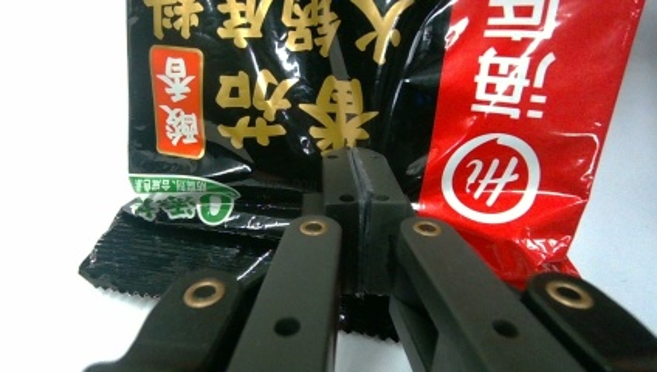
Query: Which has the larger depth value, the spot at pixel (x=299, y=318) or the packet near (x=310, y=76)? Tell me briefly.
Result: the packet near (x=310, y=76)
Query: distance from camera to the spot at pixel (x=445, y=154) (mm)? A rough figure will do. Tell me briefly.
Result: Roughly 116 mm.
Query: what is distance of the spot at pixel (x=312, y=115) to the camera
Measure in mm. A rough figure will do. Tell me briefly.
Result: Roughly 127 mm from the viewpoint.
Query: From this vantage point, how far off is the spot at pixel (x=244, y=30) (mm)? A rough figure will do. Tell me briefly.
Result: About 132 mm from the camera.
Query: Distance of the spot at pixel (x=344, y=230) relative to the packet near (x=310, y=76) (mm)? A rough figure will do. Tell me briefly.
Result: Close to 75 mm.
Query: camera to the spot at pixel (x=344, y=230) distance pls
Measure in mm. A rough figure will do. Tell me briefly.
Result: Roughly 84 mm from the viewpoint.
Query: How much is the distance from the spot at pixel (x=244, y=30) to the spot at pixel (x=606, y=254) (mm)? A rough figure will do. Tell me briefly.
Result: Somewhere around 156 mm.
